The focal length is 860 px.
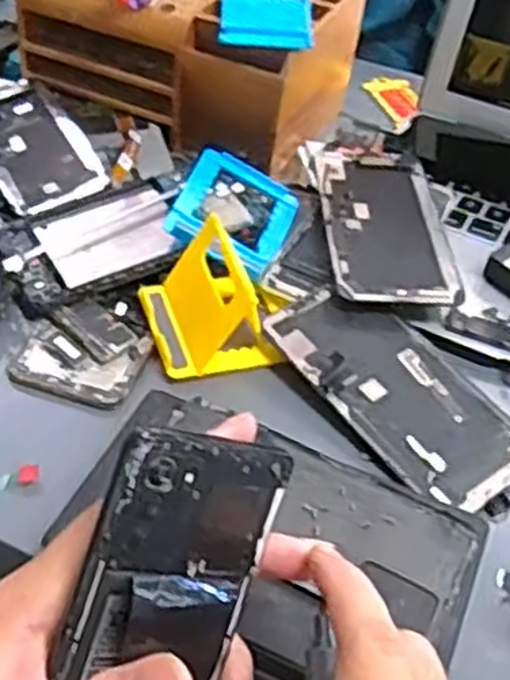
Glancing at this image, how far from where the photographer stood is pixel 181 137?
616 mm

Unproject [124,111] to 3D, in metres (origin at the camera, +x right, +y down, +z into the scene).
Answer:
(-0.094, -0.163, 0.620)

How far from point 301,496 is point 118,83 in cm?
35.1

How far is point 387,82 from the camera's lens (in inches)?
29.22

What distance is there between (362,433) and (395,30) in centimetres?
66.9

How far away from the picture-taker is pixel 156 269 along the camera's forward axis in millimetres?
520

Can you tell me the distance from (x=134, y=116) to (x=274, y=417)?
27.8 cm

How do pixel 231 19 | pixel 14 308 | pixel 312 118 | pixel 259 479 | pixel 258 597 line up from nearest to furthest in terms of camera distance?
pixel 259 479 < pixel 258 597 < pixel 14 308 < pixel 231 19 < pixel 312 118

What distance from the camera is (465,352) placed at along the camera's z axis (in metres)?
0.517

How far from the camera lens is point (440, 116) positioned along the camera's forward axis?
2.207ft

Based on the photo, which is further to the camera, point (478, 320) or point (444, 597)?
point (478, 320)

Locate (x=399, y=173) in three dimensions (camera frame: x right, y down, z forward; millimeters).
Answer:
(96, -112, 597)

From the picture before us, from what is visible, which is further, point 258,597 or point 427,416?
point 427,416

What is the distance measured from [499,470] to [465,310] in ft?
0.344

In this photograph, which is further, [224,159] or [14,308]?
[224,159]

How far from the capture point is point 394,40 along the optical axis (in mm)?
991

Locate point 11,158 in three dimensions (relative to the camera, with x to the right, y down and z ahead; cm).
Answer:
(-16.6, -12.3, 58.0)

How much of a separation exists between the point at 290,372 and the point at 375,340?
0.052m

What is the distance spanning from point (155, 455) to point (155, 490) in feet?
0.039

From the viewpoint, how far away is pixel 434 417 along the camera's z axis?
46.3 cm

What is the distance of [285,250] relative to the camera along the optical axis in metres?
0.544

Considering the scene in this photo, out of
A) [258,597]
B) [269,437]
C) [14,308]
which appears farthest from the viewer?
[14,308]

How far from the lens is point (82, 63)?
617mm
